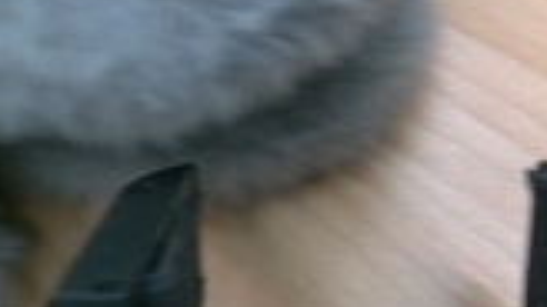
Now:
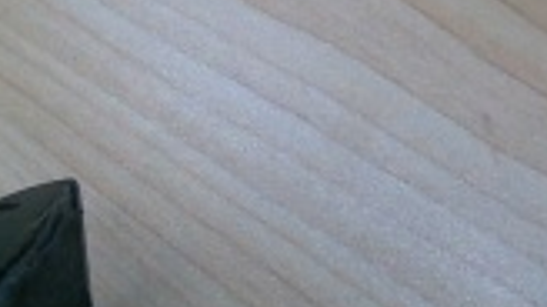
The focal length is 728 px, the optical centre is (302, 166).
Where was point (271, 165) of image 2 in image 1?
[472, 171]
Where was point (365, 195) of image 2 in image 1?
out of view
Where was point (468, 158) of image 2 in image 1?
out of view
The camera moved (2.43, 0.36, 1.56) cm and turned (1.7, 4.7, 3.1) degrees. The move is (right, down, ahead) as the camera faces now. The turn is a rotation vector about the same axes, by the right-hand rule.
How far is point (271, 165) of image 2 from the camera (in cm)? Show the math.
Match in image 1: (472, 171)
Lens distortion: small
With the camera's turn undone = (472, 171) rotated by (-1.7, -4.7, -3.1) degrees = (411, 185)
Disparity in x = 411 - 271 = 140 px
Pixels from centre = 411 - 302 = 109 px
Depth = (focal length · move right - pixels from centre · move ahead) / disparity = (728 · 2.43 - 109 · 1.56) / 140 = (1769.04 - 170.04) / 140 = 1599 / 140 = 11.4 cm
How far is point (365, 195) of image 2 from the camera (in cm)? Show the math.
Match in image 1: out of view, so can't triangulate
Depth ≈ 11.2 cm
